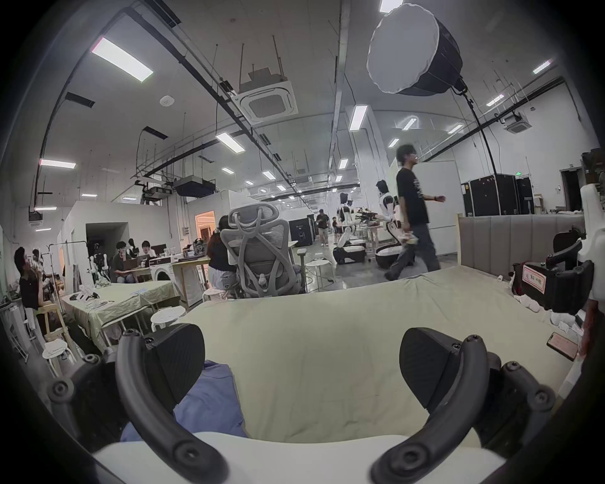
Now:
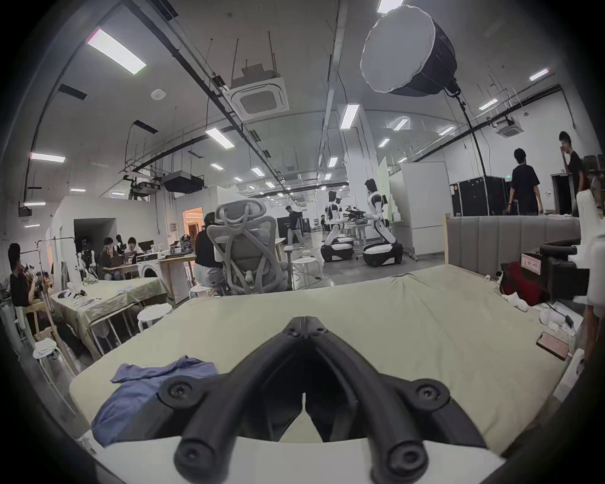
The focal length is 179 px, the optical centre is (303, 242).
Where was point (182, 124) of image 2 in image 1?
[192, 129]
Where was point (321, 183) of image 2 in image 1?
[332, 185]
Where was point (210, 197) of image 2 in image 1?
[221, 201]
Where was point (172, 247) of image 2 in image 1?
[185, 251]
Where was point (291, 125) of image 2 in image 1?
[300, 128]
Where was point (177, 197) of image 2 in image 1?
[189, 201]
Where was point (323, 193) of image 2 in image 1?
[334, 195]
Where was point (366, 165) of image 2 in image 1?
[376, 166]
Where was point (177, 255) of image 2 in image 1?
[190, 258]
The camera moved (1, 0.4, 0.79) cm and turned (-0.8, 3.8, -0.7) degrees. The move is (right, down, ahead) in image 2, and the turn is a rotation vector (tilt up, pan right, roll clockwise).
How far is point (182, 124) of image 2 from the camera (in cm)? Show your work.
In image 1: (192, 129)
Lens distortion: too large to triangulate
Depth by eye ≈ 393.0 cm
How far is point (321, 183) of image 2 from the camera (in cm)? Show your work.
In image 1: (332, 185)
Lens distortion: small
Without the rotation = (332, 185) rotated by (0.8, -3.8, 0.7) degrees = (321, 183)
Parallax in x = 321 - 321 = 0 px, too small to triangulate
Depth by eye ≈ 763.8 cm
